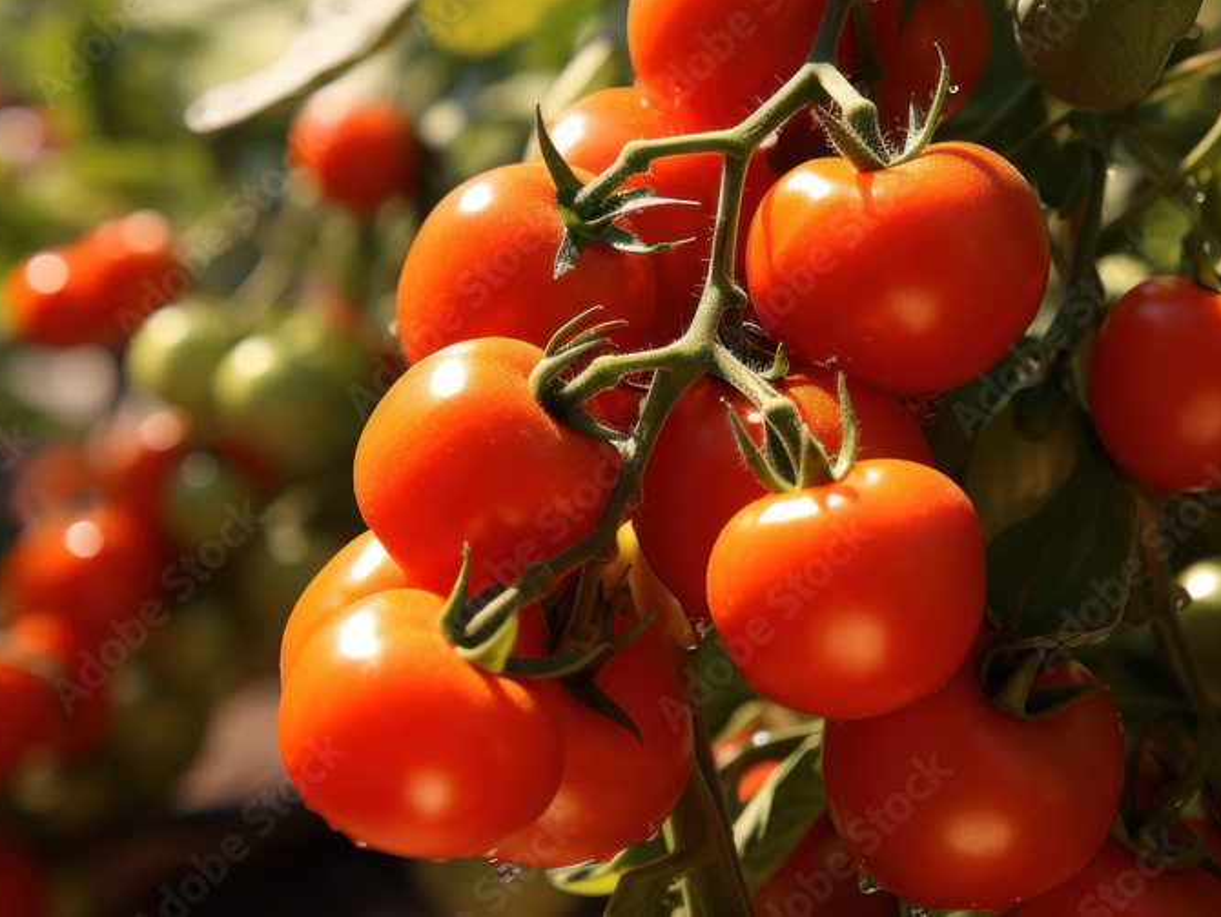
By my estimate, the tomato at <901, 265> is 27.5 cm from the camera.
A gripper closing on the tomato at <901, 265> needs an opening of about 4.2 cm.
